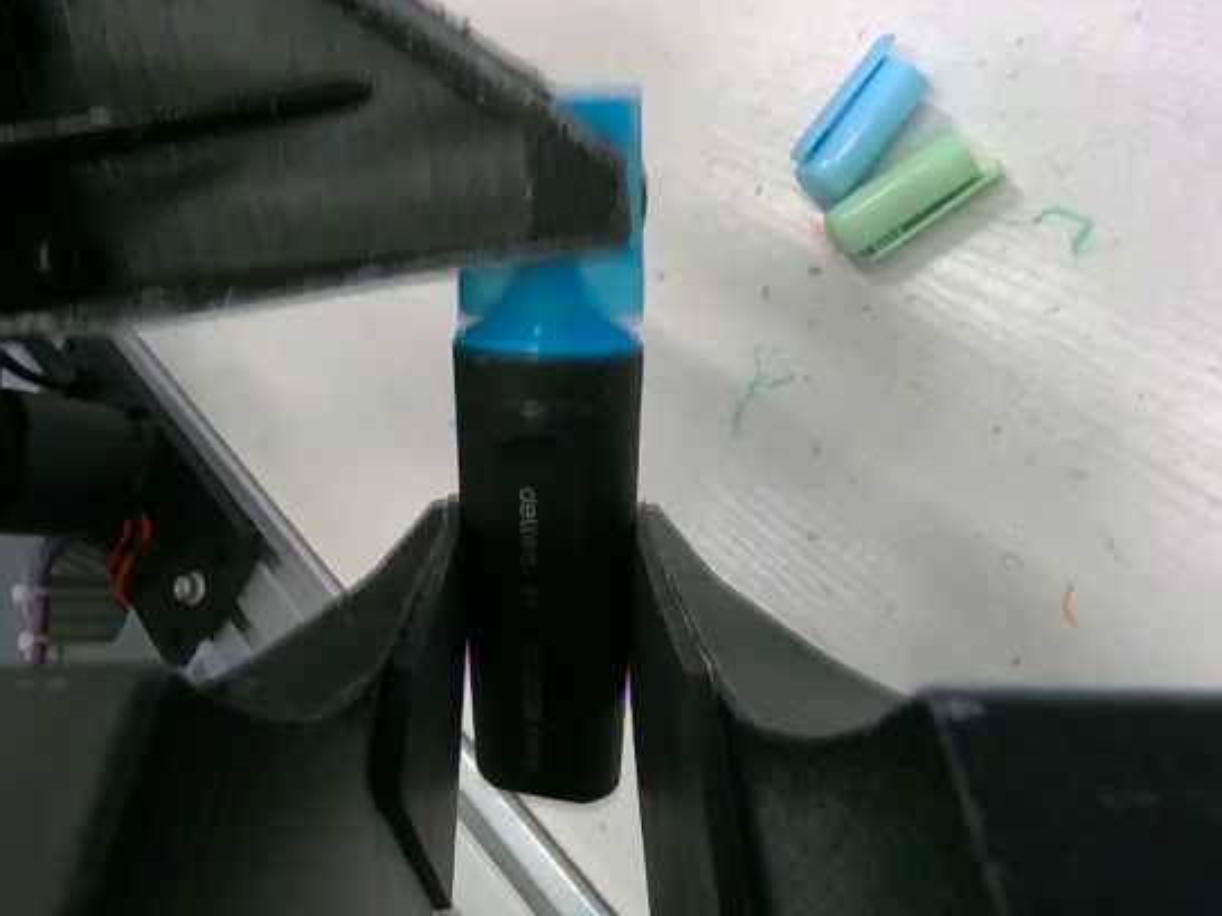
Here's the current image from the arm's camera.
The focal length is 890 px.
The light blue cap seen at (885, 88) less wide than 0.9 centimetres?
Answer: nope
What's the distance from my viewpoint to the light blue cap seen at (885, 88)?
Answer: 23.3 centimetres
